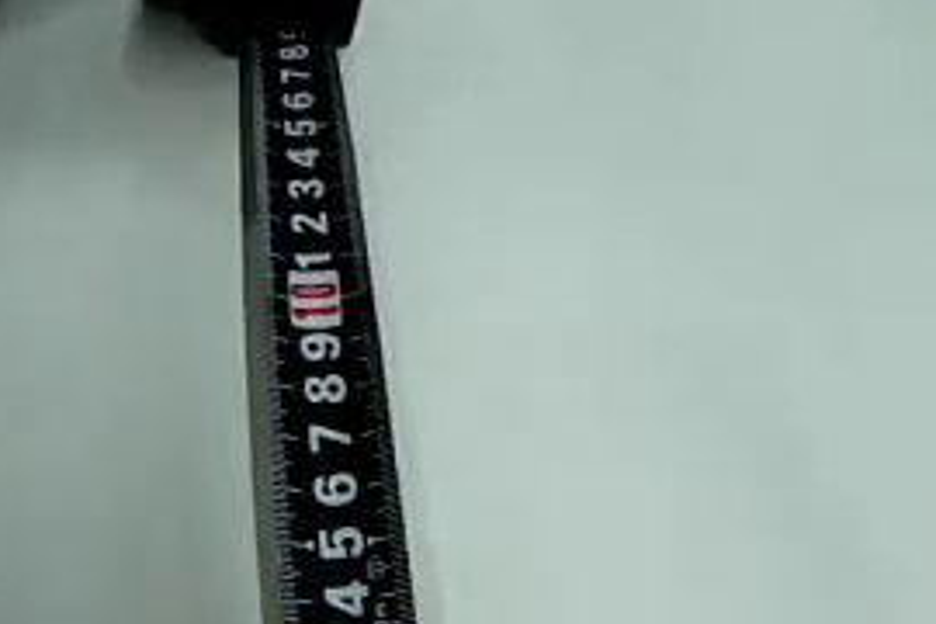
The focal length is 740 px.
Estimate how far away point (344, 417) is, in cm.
12.8
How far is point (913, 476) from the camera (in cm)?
14.8
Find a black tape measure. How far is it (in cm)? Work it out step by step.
Pixel: (334, 525)
Opposite edges: (260, 447), (390, 431)
Apparent span = sqrt((390 - 260)^2 + (447 - 431)^2) = 131 px
Real span: about 2.3 cm
Depth = focal length * real span / apparent span = 740 * 2.3 / 131 = 13.0 cm
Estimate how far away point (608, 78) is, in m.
0.186
